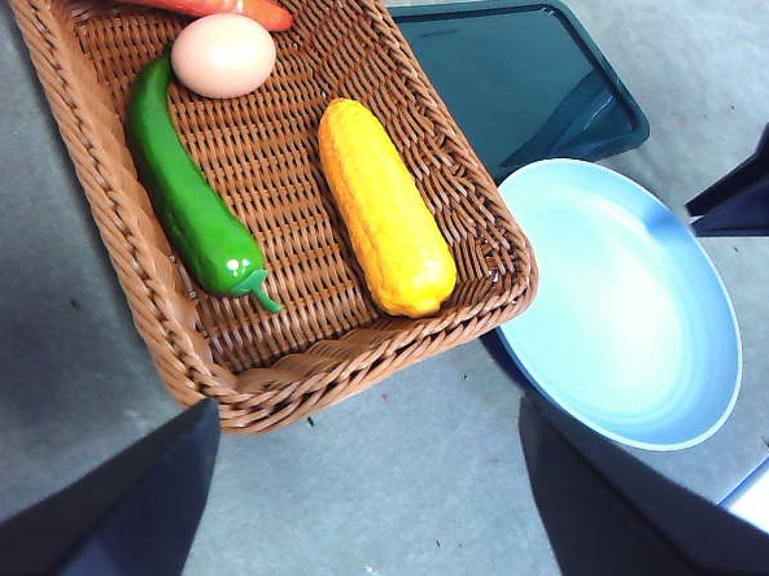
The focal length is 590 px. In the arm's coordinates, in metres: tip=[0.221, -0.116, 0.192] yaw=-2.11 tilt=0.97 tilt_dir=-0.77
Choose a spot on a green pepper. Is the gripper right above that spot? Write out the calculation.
Green pepper: pixel (187, 205)
Spot straight below the gripper: (251, 540)
Offset right in the image ≈ -0.053 m
Offset up in the image ≈ 0.135 m
Image right, in the arm's axes = (cos(yaw), sin(yaw)) = (cos(-2.11), sin(-2.11)) = (-0.513, -0.858)
Image up, in the arm's axes = (-sin(yaw), cos(yaw)) = (0.858, -0.513)
Move = offset right × image right + offset up × image up = -0.053 × (-0.513, -0.858) + 0.135 × (0.858, -0.513) = (0.143, -0.024) m
New position = tip + move = (0.221, -0.116) + (0.143, -0.024) = (0.364, -0.140) m
Length of the move = √(0.143² + (-0.024)²) = 0.145 m
Lined up (within 0.02 m)? 0.145 ≥ 0.02, so no
